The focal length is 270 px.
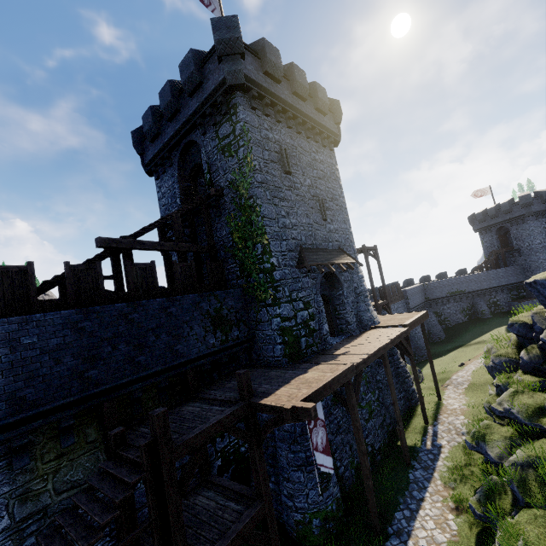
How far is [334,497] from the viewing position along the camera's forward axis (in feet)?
35.0

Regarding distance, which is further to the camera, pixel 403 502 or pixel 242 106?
pixel 242 106

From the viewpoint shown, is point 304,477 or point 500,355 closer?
point 304,477

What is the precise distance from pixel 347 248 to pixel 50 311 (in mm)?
16439

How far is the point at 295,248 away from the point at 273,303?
11.3ft

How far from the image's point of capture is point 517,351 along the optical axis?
15.2m

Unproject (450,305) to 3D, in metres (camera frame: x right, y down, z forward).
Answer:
(27.50, 5.10, 42.41)

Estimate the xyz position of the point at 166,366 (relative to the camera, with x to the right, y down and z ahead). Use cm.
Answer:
(-394, 346, 1012)

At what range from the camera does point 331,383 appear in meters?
9.47

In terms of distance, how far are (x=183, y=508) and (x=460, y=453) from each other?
503 inches

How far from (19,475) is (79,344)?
3387 mm

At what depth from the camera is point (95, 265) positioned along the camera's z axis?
9867 mm

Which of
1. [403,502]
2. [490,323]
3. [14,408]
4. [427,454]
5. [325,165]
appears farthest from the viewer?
[490,323]

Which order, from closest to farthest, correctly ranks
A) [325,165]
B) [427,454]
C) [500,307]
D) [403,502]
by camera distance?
1. [403,502]
2. [427,454]
3. [325,165]
4. [500,307]

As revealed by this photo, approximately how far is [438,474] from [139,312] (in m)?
14.6

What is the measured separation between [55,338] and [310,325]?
34.2ft

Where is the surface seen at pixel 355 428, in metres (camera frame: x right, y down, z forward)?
(3.14, 5.94, 10.42)

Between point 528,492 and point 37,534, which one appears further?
point 528,492

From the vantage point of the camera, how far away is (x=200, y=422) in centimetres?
814

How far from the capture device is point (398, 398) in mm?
17688

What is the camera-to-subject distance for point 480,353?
2677cm

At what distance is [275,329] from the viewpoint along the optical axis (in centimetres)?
1298

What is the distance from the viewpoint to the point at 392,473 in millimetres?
12648
